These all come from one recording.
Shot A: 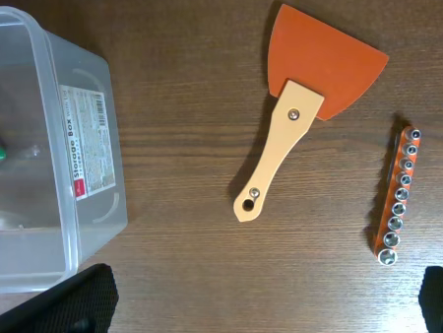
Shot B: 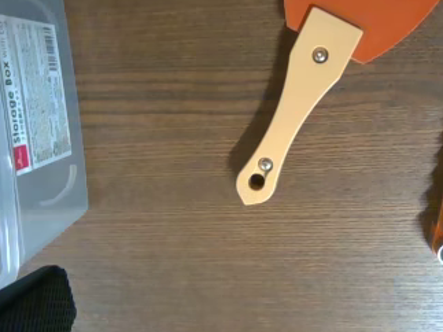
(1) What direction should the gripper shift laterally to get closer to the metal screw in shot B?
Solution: Right
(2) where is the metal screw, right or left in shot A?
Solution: Right
